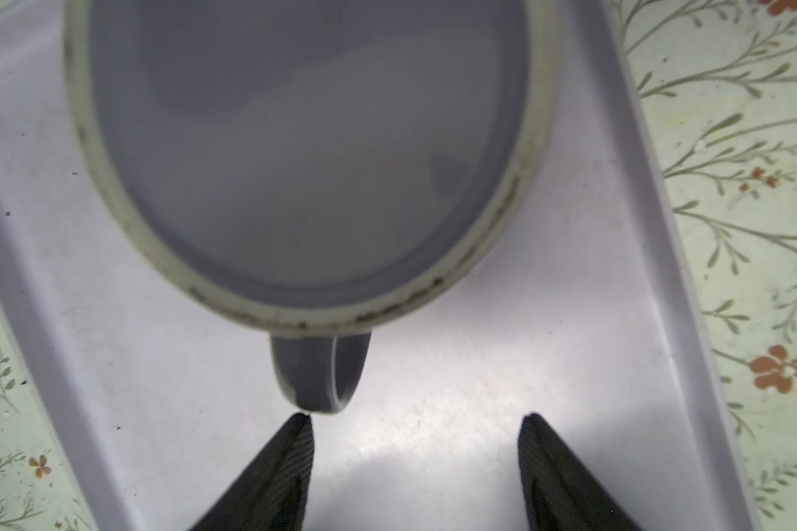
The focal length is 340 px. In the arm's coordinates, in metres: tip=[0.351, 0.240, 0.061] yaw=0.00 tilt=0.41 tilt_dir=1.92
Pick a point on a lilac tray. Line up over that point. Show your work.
Lilac tray: pixel (473, 415)
Going straight down, the gripper lands at: (430, 358)
Offset right in the image: about 0.018 m
Offset up in the image: about -0.023 m
Image right, in the arm's axes = (cos(yaw), sin(yaw)) = (cos(0.00), sin(0.00)) = (1.000, 0.000)
Image up, in the arm's axes = (-sin(yaw), cos(yaw)) = (0.000, 1.000)
Move = offset right * image right + offset up * image up = 0.018 * (1.000, 0.000) + (-0.023) * (0.000, 1.000) = (0.018, -0.023) m
Goal = tip + move = (0.351, 0.240) + (0.018, -0.023) = (0.369, 0.217) m
Distance to move = sqrt(0.018^2 + (-0.023)^2) = 0.029 m
Lined up already (within 0.02 m)? 0.029 >= 0.02, so no
